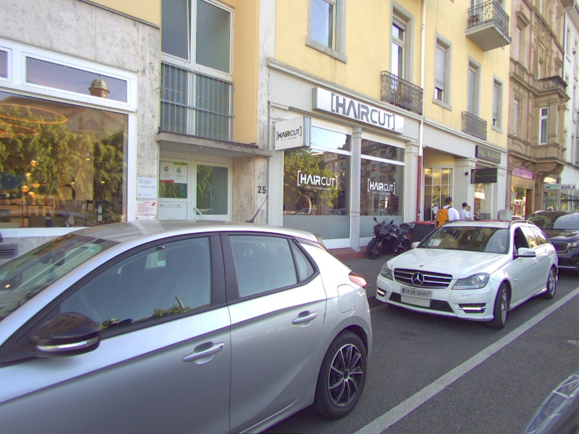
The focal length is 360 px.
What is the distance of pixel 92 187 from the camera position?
26.7 ft

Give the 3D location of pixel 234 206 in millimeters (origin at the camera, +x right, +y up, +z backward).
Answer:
(-1283, 235, -8242)

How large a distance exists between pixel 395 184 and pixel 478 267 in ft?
23.4

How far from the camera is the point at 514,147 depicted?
1852 cm

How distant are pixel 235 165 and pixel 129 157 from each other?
273 cm

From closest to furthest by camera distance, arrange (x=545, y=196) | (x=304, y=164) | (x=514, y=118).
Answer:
1. (x=304, y=164)
2. (x=514, y=118)
3. (x=545, y=196)

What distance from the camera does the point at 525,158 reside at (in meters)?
20.6

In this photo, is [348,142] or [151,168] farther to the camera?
[348,142]

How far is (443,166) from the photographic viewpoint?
1711cm

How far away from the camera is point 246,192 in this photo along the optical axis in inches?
312

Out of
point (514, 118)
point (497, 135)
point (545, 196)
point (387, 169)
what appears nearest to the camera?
point (387, 169)

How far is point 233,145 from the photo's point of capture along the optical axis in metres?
6.98

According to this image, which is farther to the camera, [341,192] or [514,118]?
[514,118]

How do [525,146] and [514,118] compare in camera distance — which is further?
[525,146]

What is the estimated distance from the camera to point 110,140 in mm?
7156

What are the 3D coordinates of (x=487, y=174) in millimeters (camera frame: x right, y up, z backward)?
(8190, 1688, -15222)

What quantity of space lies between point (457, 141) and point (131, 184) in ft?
41.6

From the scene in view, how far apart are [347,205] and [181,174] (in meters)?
4.94

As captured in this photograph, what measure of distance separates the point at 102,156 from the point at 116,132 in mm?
1070

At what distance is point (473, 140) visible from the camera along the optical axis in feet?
51.1

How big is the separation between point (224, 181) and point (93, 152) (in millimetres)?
3076

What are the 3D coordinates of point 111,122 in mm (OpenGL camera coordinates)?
(-3606, 1832, -7104)

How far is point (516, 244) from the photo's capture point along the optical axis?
21.3 ft
